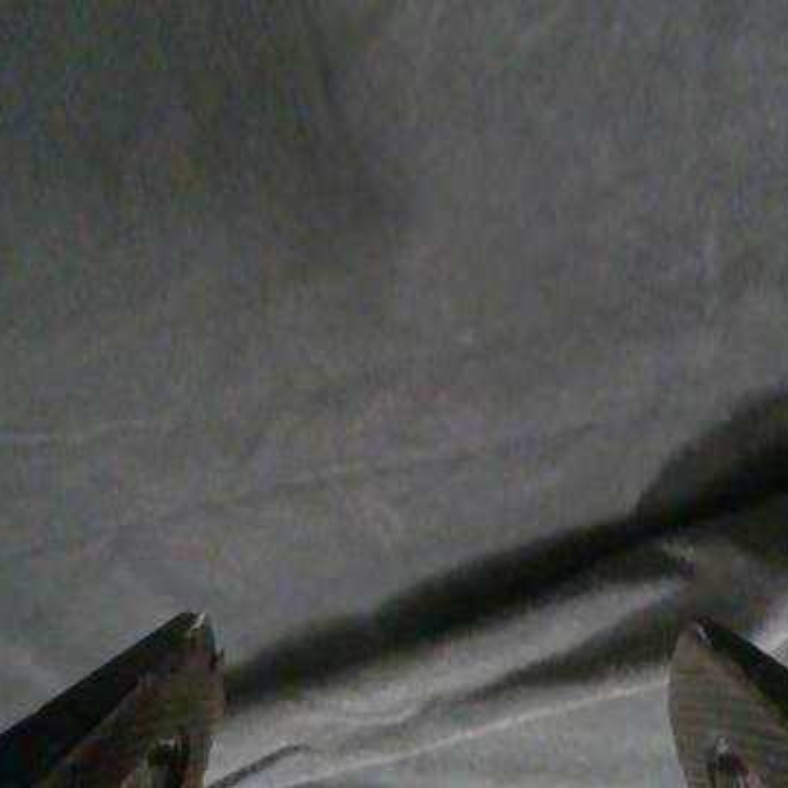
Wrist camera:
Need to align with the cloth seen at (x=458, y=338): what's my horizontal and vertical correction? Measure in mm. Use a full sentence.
The lateral and vertical move bringing the gripper in line with the cloth is 3mm right and 10mm up.
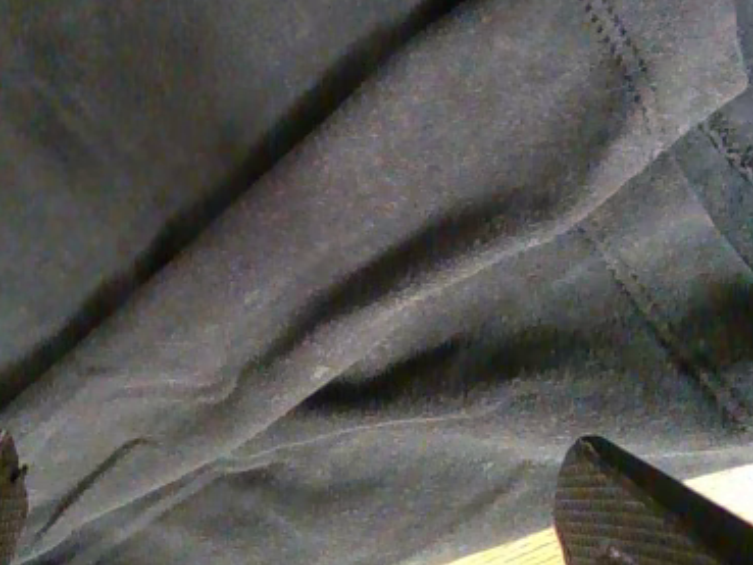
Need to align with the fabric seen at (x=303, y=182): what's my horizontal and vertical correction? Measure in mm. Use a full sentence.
The lateral and vertical move bringing the gripper in line with the fabric is 3mm right and 15mm up.
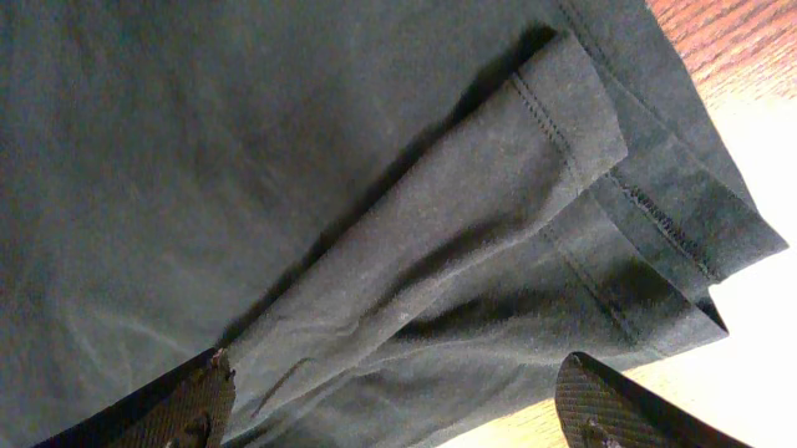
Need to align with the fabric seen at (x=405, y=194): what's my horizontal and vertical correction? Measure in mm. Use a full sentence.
The lateral and vertical move bringing the gripper in line with the fabric is 4mm right and 10mm up.
